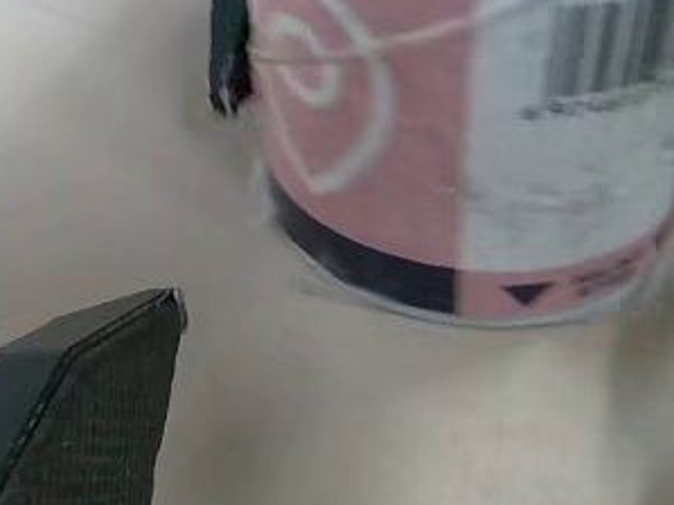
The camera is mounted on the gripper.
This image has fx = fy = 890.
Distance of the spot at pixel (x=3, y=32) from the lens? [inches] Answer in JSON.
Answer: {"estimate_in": 6.7}
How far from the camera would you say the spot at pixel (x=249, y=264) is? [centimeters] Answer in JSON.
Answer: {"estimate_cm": 12.5}
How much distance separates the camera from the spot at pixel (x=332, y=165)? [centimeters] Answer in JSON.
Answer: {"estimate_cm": 10.7}
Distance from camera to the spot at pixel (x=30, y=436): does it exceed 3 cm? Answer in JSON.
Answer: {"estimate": true}
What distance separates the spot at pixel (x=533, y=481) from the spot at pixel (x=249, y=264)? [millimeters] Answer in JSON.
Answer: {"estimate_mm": 49}
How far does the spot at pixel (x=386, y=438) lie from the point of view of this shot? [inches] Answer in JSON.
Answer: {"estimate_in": 4.1}
